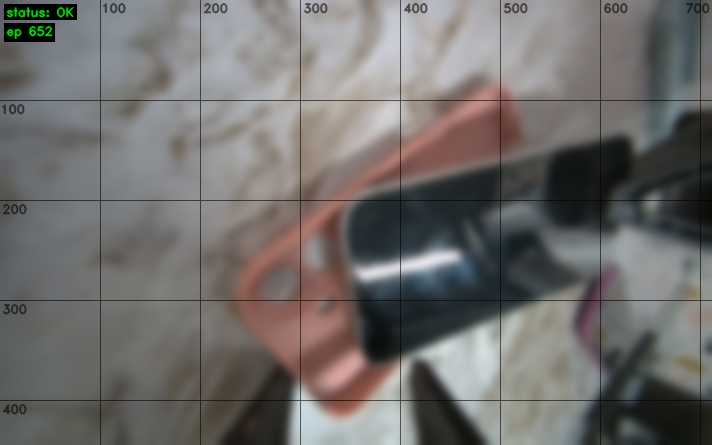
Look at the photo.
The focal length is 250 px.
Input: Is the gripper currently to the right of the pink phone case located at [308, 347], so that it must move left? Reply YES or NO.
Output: YES
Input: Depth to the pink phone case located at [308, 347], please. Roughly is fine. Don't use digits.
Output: four inches
